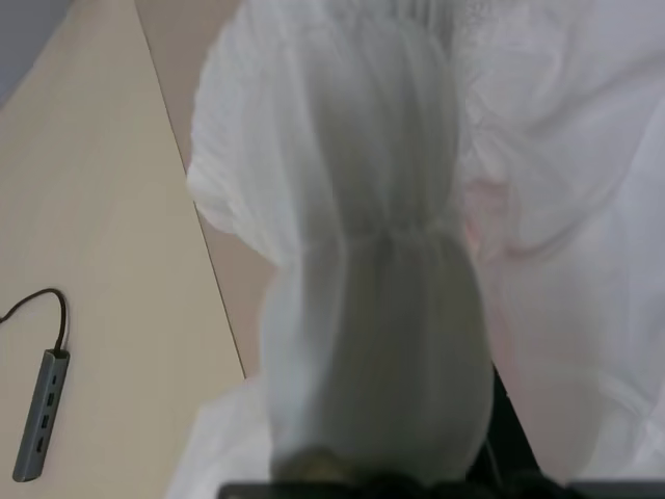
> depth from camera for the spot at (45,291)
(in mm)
481 millimeters.
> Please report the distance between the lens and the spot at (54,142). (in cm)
54.2 centimeters.
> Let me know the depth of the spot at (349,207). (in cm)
10.0 centimeters.
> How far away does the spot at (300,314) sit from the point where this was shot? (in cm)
9.2 centimeters.
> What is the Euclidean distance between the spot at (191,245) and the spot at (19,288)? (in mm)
343 millimeters.
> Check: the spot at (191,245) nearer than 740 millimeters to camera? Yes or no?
Yes.
